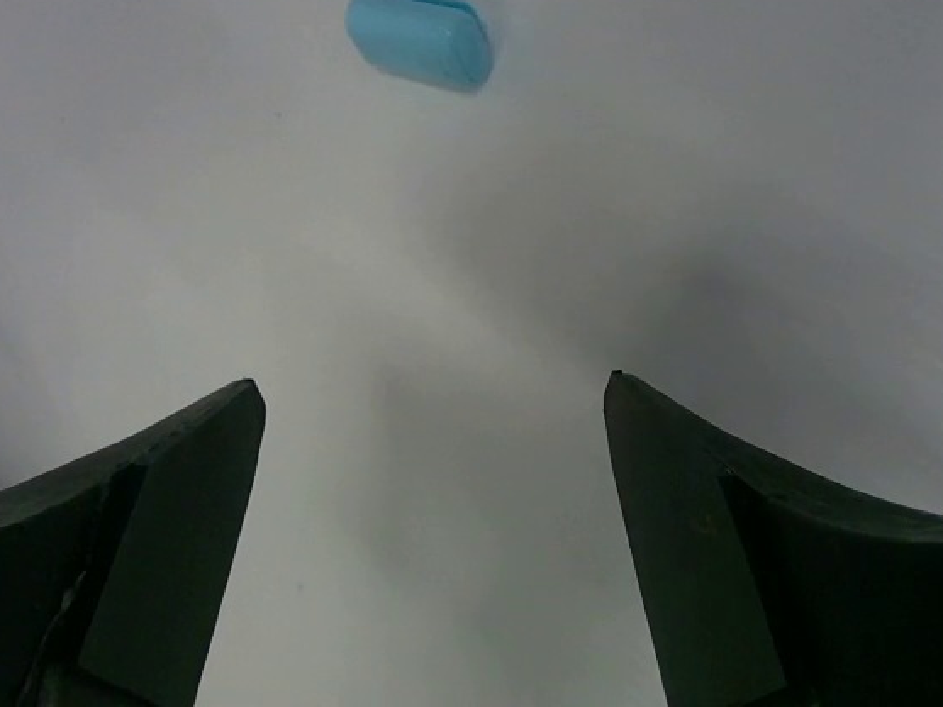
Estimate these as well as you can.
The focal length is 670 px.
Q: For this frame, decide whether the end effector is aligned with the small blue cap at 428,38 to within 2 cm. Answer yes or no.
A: no
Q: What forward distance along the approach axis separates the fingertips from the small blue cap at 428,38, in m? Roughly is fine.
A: 0.09 m
